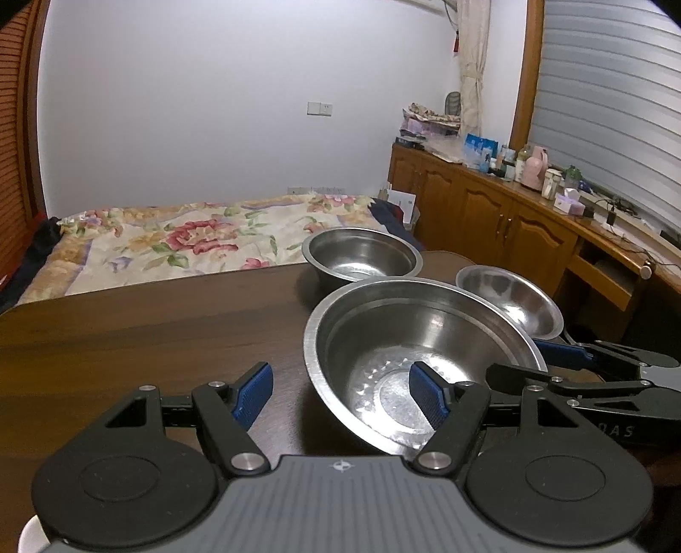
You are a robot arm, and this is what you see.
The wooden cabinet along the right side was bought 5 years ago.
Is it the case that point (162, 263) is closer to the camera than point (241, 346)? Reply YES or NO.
NO

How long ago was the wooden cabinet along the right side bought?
It was bought 5 years ago.

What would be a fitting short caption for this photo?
Black gripper jaws with blue pads near three shiny metal bowls.

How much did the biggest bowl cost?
The photo doesn't show what the biggest bowl cost, so I can't tell.

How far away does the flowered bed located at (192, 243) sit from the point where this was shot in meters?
0.930 m

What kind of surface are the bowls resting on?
They are resting on a dark brown wooden tabletop.

